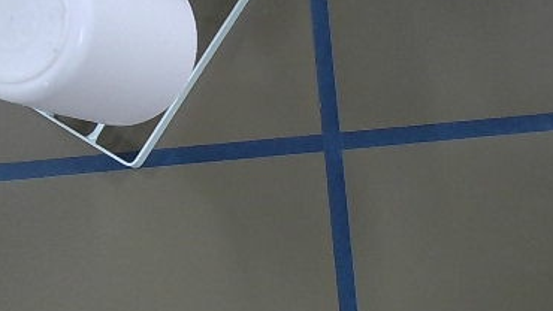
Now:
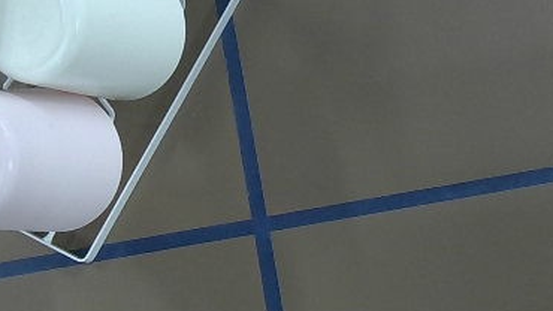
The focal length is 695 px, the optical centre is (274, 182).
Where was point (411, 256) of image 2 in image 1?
[499, 190]
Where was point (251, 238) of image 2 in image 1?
[321, 155]
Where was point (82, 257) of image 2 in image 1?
[130, 161]
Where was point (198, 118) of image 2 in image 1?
[268, 15]
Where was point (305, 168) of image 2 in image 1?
[387, 81]
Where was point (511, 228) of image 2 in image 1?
out of view
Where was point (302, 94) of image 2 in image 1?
out of view
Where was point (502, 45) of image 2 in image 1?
out of view
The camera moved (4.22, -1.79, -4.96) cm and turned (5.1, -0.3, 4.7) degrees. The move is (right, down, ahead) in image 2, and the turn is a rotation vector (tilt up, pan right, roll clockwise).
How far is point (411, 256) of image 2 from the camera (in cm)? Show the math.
Same point in image 1: (499, 190)
Lens distortion: small
With the camera's turn undone = (499, 190) rotated by (-5.1, 0.3, -4.7) degrees = (506, 233)
Disparity in x = 506 − 411 = 95 px
Pixels from centre = 506 − 274 = 232 px
Depth = (focal length × move right − pixels from centre × move ahead) / disparity = (695 × 4.22 − 232 × (-4.96)) / 95 = (2932.9 − (-1150.72)) / 95 = 4083.62 / 95 = 43.0 cm
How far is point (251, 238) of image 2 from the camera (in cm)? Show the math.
Same point in image 1: (321, 155)
Lens distortion: small
With the camera's turn undone = (321, 155) rotated by (-5.1, 0.3, -4.7) degrees = (325, 213)
Disparity in x = 325 − 251 = 74 px
Pixels from centre = 325 − 274 = 51 px
Depth = (focal length × move right − pixels from centre × move ahead) / disparity = (695 × 4.22 − 51 × (-4.96)) / 74 = (2932.9 − (-252.96)) / 74 = 3185.86 / 74 = 43.1 cm
